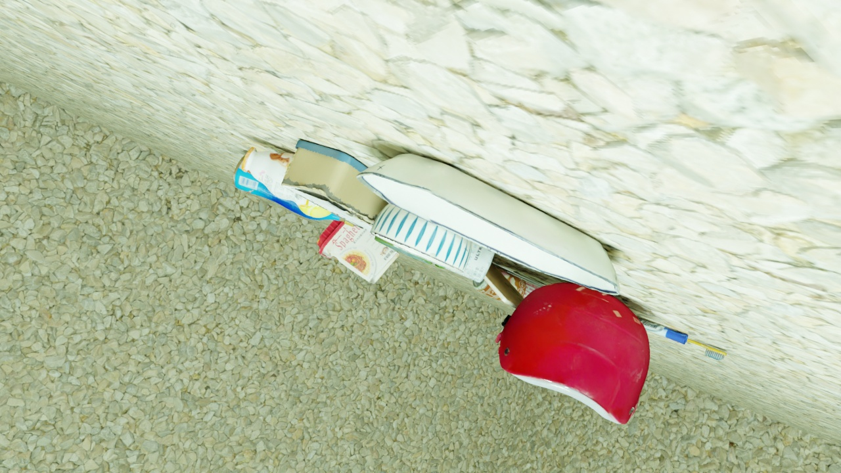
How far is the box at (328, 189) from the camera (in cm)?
71.9
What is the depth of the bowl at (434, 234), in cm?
68.3
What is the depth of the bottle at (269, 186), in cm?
103.4
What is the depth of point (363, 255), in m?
1.07
